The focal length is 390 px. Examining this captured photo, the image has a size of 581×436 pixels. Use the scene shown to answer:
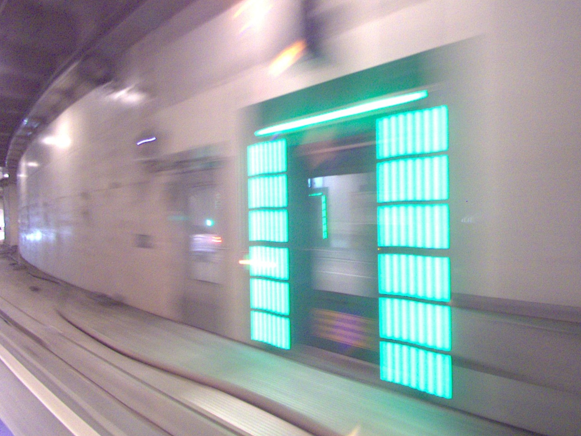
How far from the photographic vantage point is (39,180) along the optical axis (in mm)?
11681

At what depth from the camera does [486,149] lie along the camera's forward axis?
2.67 m

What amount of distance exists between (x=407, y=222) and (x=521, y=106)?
109 cm

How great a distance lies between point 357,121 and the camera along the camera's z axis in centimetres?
335

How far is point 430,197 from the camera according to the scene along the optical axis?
293 cm

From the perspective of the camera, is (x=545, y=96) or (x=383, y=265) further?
(x=383, y=265)

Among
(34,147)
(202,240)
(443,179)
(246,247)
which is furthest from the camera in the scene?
(34,147)

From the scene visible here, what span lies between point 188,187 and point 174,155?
0.44m

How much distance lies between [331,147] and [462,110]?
1395 millimetres

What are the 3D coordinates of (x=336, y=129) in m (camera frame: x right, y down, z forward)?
(0.41, -0.78, 3.49)

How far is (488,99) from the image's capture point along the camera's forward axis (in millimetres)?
2641

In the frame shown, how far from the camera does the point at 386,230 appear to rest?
3584 mm

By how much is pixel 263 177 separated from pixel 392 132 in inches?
56.1

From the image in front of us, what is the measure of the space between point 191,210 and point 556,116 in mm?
3986

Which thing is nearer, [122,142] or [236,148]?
[236,148]

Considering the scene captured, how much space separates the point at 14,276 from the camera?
1127 centimetres

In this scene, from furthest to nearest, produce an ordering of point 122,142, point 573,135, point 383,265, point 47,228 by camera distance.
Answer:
1. point 47,228
2. point 122,142
3. point 383,265
4. point 573,135

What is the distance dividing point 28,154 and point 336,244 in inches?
548

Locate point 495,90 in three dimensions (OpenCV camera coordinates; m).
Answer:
(1.38, -0.84, 2.62)

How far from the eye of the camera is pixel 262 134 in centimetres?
419

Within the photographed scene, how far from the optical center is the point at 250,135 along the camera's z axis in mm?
4316

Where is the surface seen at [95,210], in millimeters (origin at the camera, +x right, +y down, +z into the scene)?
(-3860, -143, 7629)

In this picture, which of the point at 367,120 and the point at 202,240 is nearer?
the point at 367,120
